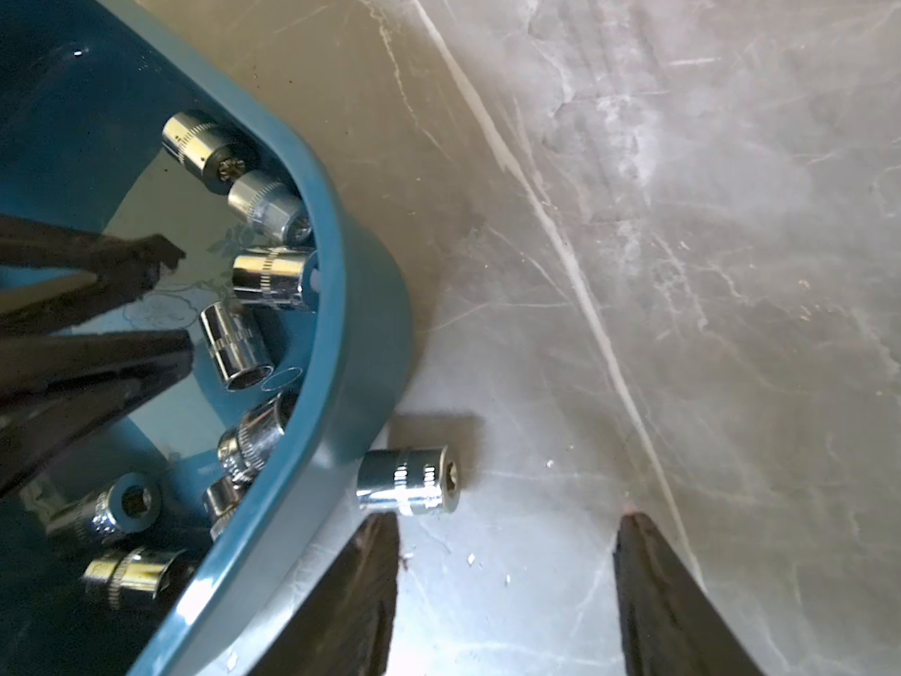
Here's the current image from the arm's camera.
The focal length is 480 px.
The length of the silver socket near (405,481) is what?
Answer:
About 29 millimetres, I think.
Can you tell how far the silver socket near (405,481) is from the camera?
Answer:
I'd say 134 millimetres.
